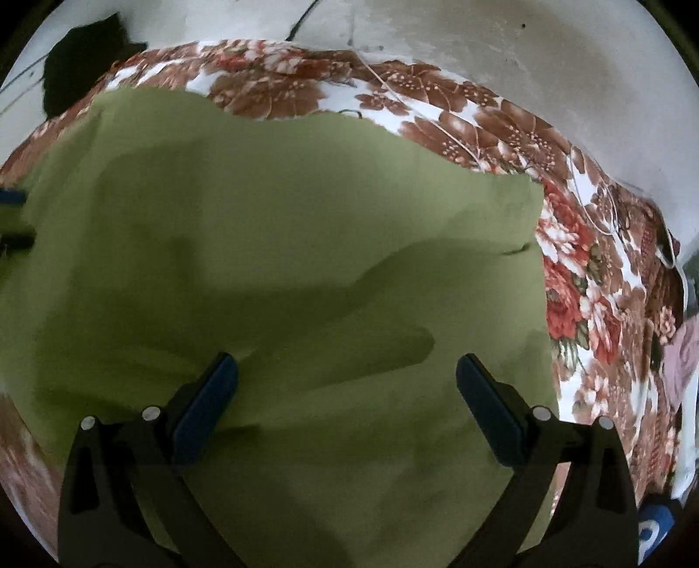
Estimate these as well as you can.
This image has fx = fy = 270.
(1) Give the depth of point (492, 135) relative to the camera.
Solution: Approx. 35 centimeters
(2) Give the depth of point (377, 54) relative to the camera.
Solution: Approx. 39 centimeters
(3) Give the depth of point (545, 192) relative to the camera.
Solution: Approx. 33 centimeters
